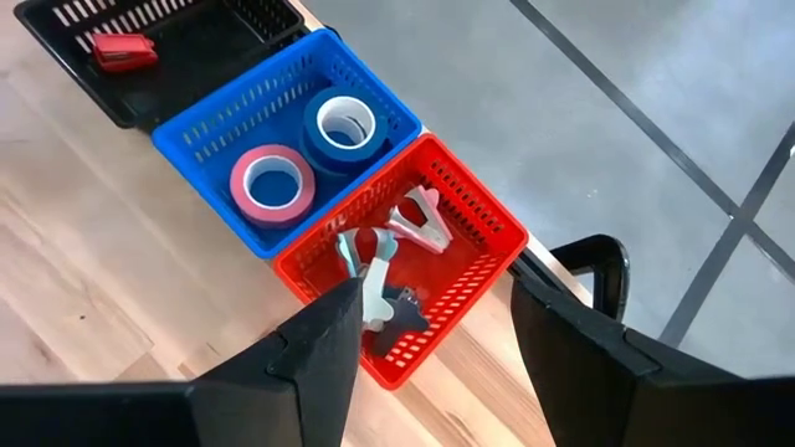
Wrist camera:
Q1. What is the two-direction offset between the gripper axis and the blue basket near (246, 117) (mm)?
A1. 134mm to the left, 26mm up

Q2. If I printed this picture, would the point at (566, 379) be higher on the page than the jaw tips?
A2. no

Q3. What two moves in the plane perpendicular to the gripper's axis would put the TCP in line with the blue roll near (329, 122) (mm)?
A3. 69mm to the left, 22mm up

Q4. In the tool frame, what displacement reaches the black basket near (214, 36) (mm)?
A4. 176mm to the left, 88mm up, 282mm forward

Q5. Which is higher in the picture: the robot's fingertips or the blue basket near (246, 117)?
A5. the blue basket near (246, 117)

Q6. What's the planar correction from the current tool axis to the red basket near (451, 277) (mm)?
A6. 27mm to the right, 99mm down

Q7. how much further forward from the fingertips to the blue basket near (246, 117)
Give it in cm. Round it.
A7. 22cm

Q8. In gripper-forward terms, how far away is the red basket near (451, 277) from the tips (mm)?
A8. 197mm

